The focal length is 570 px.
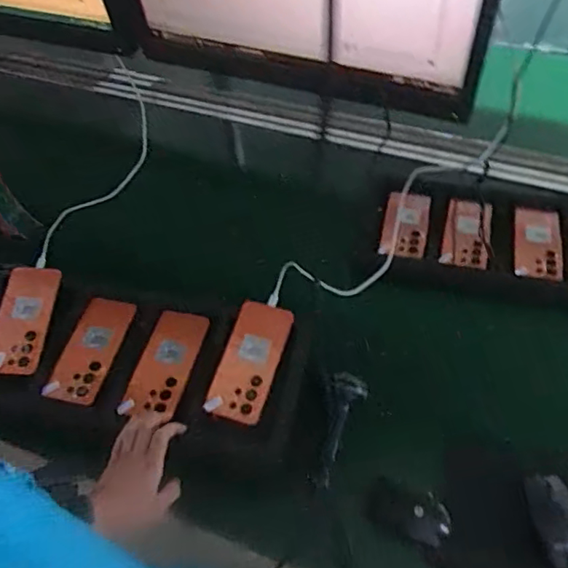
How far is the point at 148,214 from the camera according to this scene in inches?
44.68

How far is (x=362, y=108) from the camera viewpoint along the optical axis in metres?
1.194

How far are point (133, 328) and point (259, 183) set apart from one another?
19.48 inches

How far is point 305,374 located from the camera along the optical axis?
0.780m

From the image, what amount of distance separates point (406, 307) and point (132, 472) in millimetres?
450

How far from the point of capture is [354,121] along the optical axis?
47.55 inches

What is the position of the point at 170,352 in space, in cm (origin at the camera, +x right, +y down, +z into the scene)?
(-16.1, 9.7, 80.6)

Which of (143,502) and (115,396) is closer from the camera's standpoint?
(143,502)

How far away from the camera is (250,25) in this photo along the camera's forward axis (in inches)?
22.09

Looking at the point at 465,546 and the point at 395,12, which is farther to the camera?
the point at 465,546

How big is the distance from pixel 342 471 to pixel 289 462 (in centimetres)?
7.1

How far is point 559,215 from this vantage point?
1014 mm

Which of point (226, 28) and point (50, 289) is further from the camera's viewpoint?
point (50, 289)

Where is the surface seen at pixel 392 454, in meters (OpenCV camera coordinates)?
(0.144, 0.227, 0.752)

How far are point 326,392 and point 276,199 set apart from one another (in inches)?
20.01

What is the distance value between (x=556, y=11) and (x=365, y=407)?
1.449 m

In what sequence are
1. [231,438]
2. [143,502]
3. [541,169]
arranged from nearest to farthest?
[143,502], [231,438], [541,169]

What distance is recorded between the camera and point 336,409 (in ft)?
2.515

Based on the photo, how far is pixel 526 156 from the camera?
43.77 inches

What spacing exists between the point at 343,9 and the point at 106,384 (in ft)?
1.845

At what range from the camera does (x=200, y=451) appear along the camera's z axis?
0.729 meters

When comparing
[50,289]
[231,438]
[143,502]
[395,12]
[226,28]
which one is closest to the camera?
[395,12]

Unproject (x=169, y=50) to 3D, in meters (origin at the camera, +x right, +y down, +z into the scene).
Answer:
(-0.129, -0.263, 0.638)
